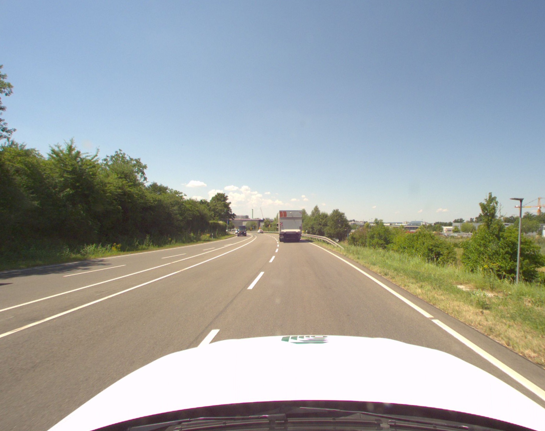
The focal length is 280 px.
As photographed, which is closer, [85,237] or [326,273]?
[326,273]

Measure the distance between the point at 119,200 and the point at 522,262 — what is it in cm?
3258

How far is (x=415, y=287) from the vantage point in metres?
6.79

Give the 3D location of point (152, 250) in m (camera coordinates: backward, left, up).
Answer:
(-24.12, 9.61, -2.85)

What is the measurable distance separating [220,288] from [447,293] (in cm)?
564

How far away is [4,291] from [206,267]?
19.1 feet

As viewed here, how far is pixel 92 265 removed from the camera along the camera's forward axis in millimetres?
14312

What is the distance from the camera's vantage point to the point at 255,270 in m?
10.9

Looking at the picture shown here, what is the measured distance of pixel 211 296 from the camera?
263 inches

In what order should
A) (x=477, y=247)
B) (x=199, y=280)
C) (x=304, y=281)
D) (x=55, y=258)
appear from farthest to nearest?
(x=477, y=247) > (x=55, y=258) > (x=199, y=280) > (x=304, y=281)

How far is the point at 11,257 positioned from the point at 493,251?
23.9 metres

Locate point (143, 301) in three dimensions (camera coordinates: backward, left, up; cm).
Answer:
(-643, 278, -186)

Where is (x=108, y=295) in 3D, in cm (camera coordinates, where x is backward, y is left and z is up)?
(-731, 396, -195)

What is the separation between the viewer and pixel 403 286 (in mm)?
7015

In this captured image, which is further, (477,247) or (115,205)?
(115,205)

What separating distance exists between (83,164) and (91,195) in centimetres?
264

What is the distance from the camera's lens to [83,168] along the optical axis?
23.0 metres

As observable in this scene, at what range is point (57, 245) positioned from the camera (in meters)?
21.4

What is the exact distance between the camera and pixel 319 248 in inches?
890

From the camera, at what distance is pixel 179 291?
7.46m

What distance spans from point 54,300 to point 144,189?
114ft

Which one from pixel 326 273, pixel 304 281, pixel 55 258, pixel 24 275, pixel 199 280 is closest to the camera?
pixel 304 281

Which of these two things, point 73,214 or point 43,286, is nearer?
point 43,286
